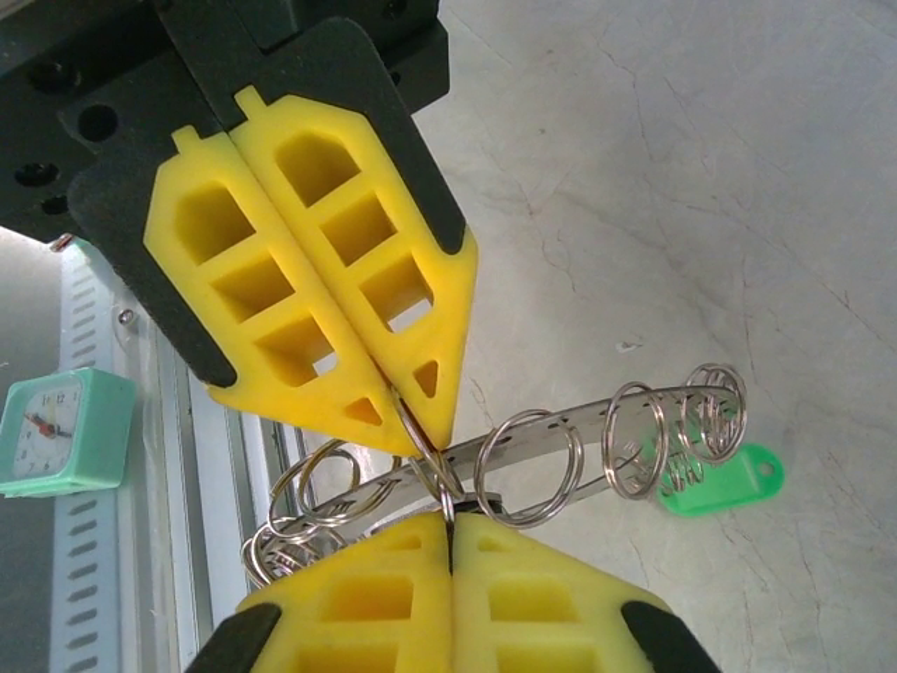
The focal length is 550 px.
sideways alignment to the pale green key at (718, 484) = Right 10.3 cm.
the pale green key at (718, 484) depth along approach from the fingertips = 9.5 cm.
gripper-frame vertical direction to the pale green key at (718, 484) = Down.
